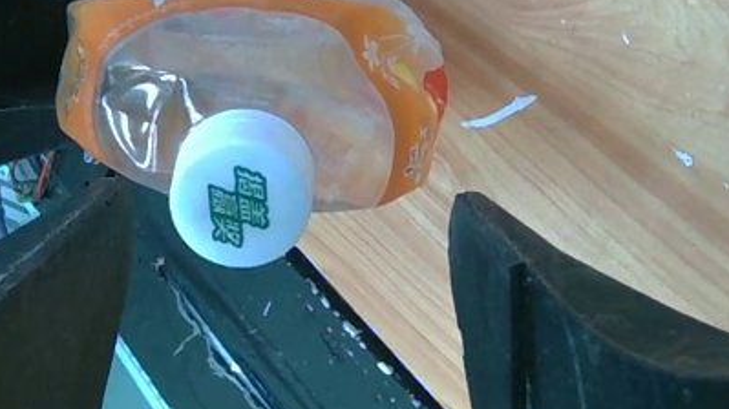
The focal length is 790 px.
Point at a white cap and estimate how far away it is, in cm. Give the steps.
Pixel: (243, 176)
Edge pixels: (242, 110), (242, 267)
Apparent size = 267 - 110 = 157 px
Actual size ≈ 3.2 cm
Distance from the camera = focal length · actual size / apparent size = 790 · 3.2 / 157 = 16.1 cm
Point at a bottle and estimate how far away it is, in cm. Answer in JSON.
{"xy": [307, 103], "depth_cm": 19.1}
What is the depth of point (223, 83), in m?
0.188
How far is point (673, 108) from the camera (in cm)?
26.6
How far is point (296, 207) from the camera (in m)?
0.159
